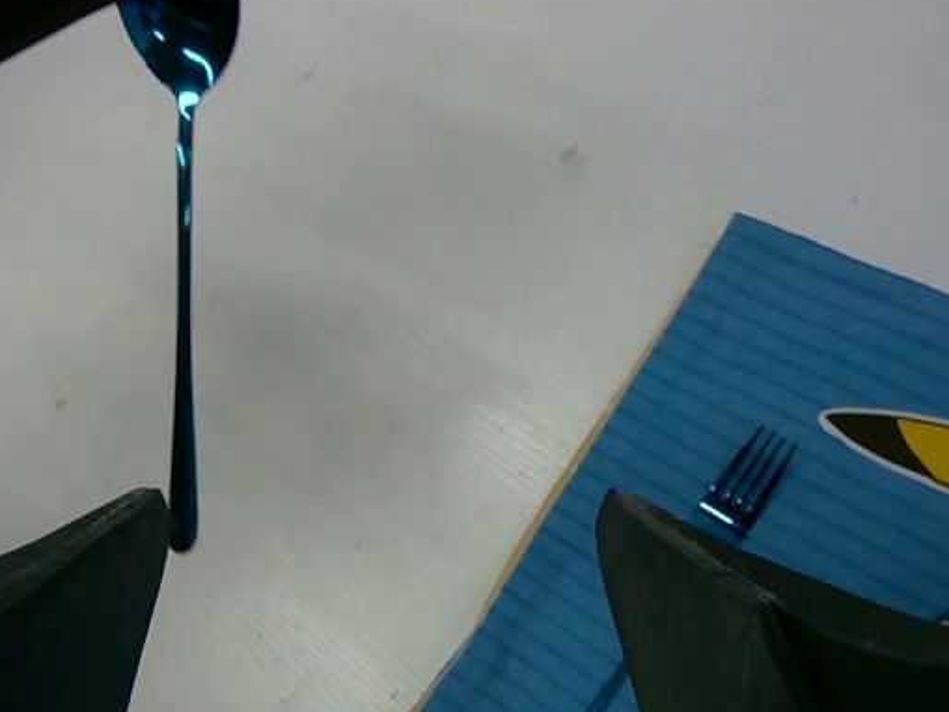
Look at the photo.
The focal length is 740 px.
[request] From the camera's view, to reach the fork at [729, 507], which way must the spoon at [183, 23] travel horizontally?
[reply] right
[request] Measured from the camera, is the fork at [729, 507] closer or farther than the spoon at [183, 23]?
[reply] farther
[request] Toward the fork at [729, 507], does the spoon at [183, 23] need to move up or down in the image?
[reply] down
